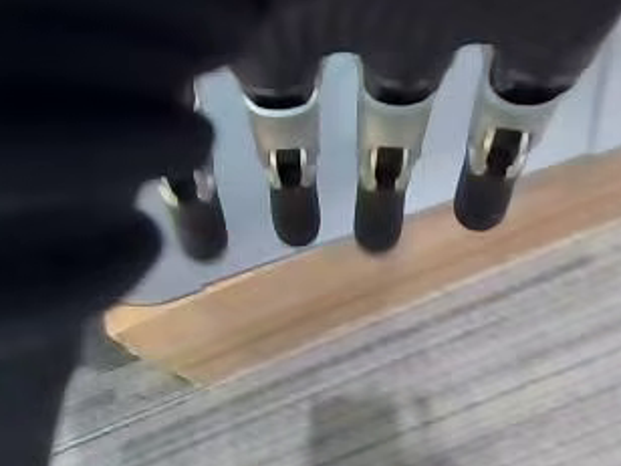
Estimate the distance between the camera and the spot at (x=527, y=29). 111 millimetres.
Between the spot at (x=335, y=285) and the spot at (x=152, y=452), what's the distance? 259 millimetres.
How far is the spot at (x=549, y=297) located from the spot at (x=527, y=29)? 524 millimetres.
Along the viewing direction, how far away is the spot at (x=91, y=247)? 81 millimetres.
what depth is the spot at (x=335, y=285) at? 527 millimetres.
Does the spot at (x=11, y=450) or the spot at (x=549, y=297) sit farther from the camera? The spot at (x=549, y=297).
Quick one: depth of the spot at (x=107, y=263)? 84 millimetres.
